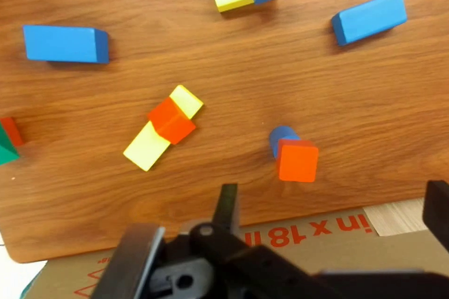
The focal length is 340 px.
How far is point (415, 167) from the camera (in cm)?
36.9
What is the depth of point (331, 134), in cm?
35.6
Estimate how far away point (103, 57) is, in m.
0.316
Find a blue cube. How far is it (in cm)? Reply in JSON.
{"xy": [55, 42], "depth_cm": 29.5}
